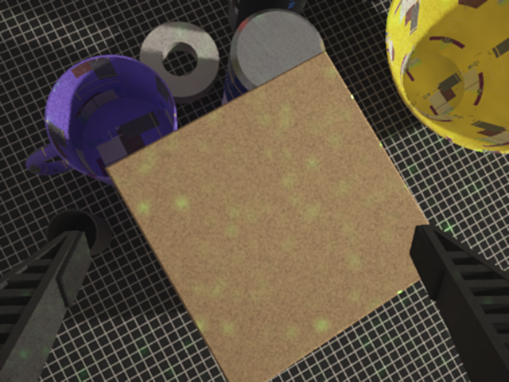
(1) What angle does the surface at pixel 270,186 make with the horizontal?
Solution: 0°
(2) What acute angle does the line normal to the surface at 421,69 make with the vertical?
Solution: 0°
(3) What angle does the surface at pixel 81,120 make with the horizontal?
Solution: 87°
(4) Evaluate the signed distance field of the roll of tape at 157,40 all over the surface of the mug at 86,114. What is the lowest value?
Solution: 0.8 cm
